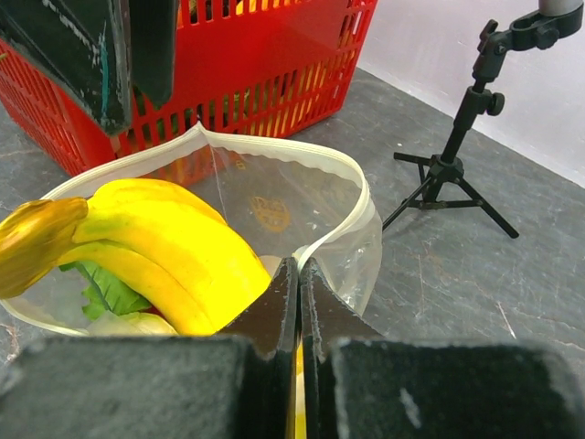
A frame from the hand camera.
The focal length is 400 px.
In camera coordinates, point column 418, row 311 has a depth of 14 in.
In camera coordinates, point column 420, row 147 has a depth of 23 in.
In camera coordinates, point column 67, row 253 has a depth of 7 in.
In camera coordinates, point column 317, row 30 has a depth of 18 in.
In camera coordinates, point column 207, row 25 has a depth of 13 in.
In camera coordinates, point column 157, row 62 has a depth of 9 in.
